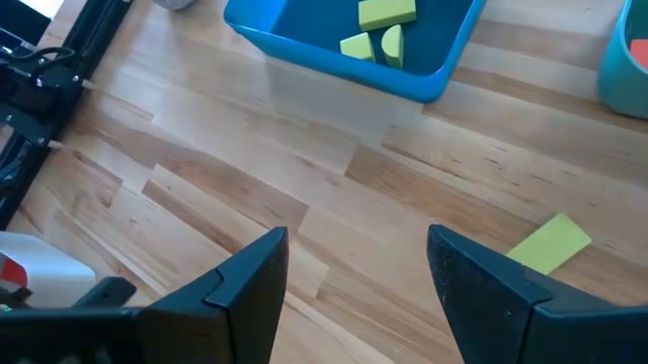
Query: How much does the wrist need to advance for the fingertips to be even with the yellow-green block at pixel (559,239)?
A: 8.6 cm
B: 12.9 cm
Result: B
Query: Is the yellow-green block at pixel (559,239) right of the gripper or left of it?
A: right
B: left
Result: A
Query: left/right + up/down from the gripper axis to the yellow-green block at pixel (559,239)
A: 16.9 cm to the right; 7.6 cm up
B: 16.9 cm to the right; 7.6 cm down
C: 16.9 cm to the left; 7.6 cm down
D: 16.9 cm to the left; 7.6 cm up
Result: B
